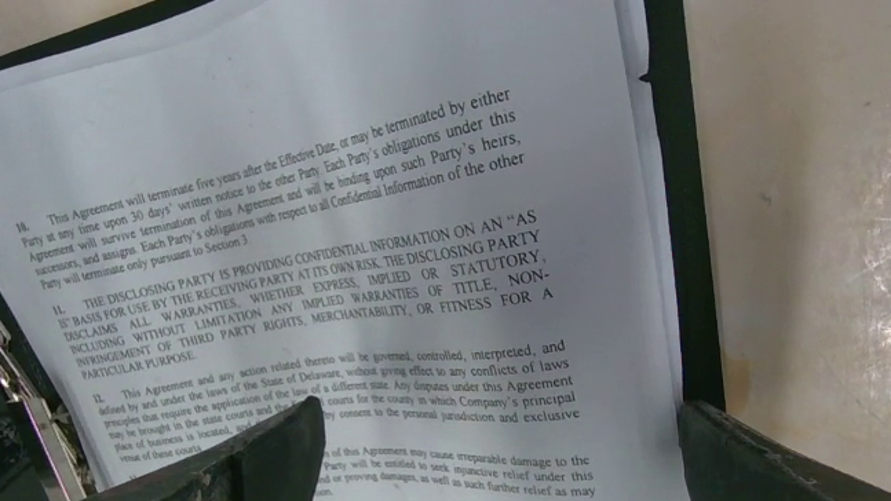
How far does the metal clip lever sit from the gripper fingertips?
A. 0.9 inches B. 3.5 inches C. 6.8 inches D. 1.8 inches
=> C
